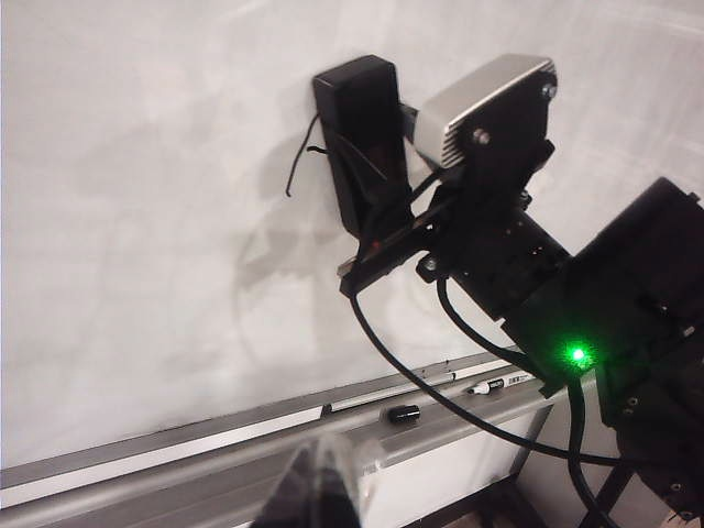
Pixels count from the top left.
Of the pair point (165, 458) and point (465, 215), the one farther out is point (165, 458).
Along the camera's viewing axis, point (146, 427) is 393 millimeters out.
Taking depth into account, point (667, 420) and point (518, 28) are 295 millimeters apart.
In this image, the depth of point (518, 28) is roughly 387 millimeters.
The estimated depth of point (398, 470) from the camera is 1312 millimeters.
Of point (667, 420) and point (262, 78), the one farther from the camera is point (262, 78).
Taking depth into account, point (465, 215) and point (262, 78) are 148 millimeters apart.
The 3D distance between point (165, 458) and point (146, 427) comes to 36 millimeters.
